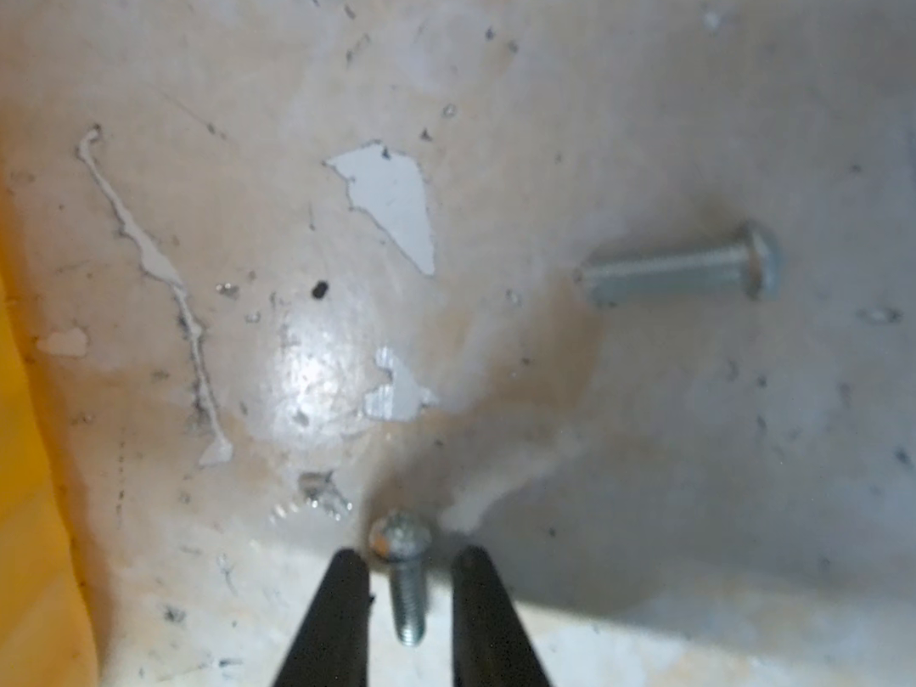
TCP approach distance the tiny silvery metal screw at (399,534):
5 mm
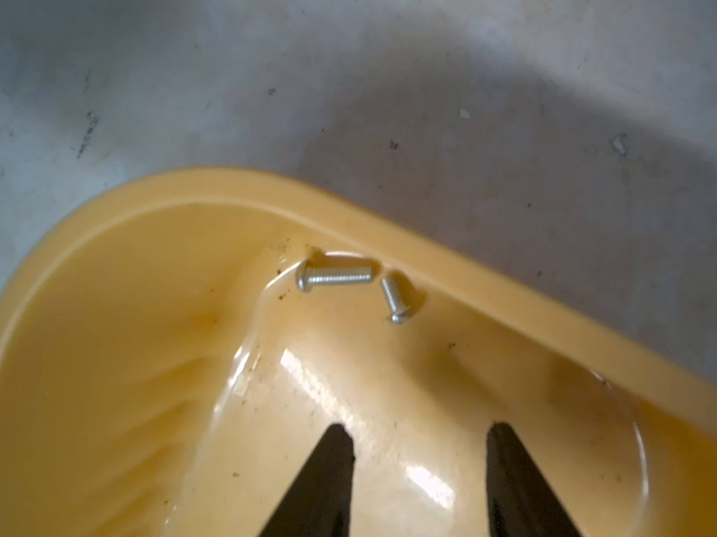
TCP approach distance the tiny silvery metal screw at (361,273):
40 mm
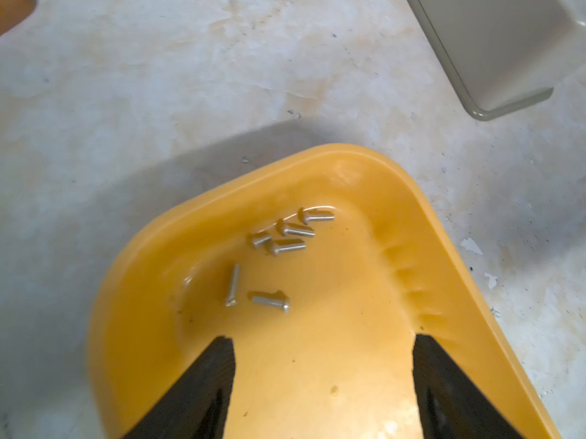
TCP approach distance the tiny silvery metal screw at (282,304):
68 mm
